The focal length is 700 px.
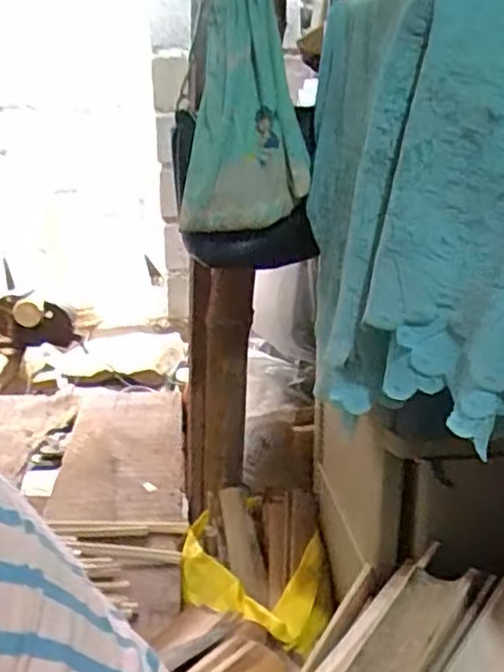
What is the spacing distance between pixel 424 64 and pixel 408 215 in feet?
0.417

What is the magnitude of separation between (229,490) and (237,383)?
0.177 meters

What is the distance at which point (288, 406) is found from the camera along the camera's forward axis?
1.242m

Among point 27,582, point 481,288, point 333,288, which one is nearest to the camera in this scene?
point 27,582

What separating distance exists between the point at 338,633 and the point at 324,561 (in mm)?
258

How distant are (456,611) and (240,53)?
69.9 cm

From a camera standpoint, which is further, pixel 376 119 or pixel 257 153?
pixel 257 153

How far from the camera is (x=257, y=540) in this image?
3.708 feet

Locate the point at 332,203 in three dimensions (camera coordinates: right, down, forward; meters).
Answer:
(0.093, -0.152, 0.810)

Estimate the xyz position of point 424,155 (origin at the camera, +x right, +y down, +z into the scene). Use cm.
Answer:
(14.6, -15.3, 59.9)

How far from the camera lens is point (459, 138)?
579 mm

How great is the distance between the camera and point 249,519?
1.146 meters

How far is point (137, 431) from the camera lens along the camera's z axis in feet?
5.031

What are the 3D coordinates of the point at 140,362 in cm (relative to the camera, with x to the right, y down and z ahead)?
(-41.5, 10.0, 261.6)

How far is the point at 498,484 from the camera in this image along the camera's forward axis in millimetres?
744

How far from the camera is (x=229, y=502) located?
1.142m

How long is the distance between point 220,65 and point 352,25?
16.1cm

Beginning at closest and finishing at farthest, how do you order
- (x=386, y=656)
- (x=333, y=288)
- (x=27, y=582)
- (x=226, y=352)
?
(x=27, y=582) < (x=386, y=656) < (x=333, y=288) < (x=226, y=352)

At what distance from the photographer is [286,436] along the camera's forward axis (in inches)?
48.69

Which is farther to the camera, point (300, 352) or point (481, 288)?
point (300, 352)

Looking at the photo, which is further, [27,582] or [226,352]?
[226,352]

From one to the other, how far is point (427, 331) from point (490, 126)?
0.566 ft

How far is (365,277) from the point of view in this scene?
25.66 inches
